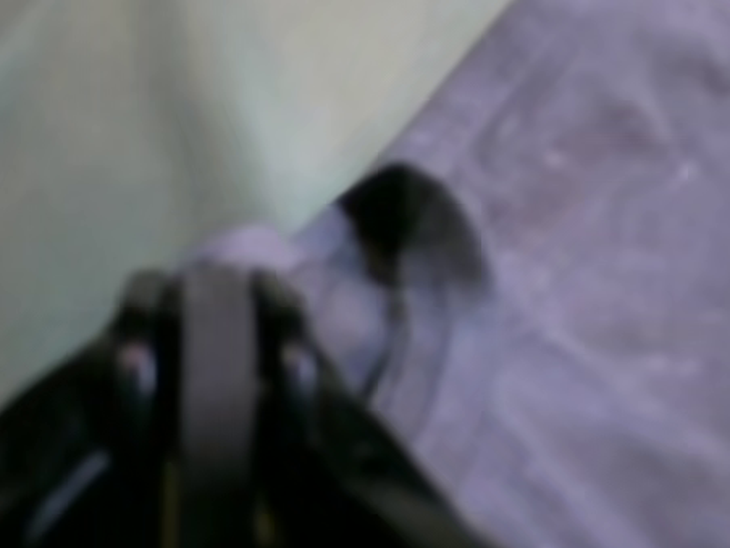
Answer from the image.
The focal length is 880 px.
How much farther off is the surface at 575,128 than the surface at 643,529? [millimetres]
53 mm
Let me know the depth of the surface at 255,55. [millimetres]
270 mm
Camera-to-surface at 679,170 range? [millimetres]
289 mm
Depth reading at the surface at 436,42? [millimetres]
287 mm
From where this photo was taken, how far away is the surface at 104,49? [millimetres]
258 mm
